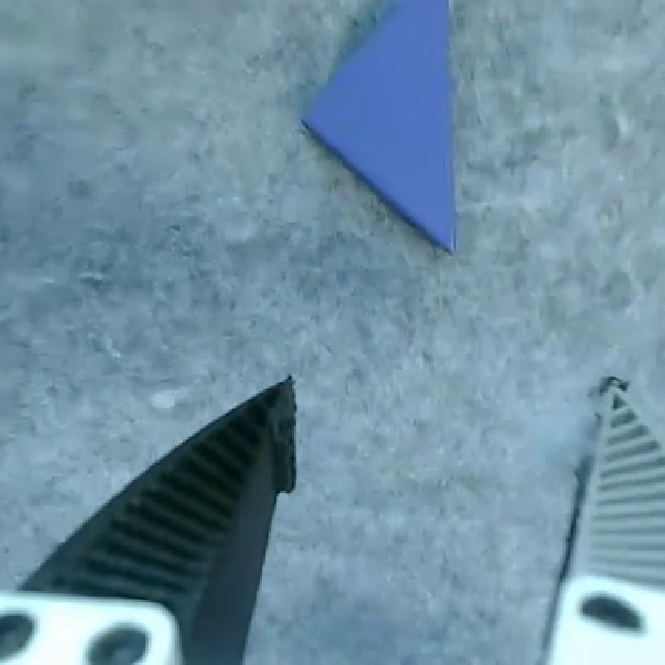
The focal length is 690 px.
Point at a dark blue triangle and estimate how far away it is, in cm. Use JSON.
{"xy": [396, 111], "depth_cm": 15.9}
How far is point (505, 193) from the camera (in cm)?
16.3
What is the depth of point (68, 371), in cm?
18.4
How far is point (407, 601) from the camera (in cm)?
18.5
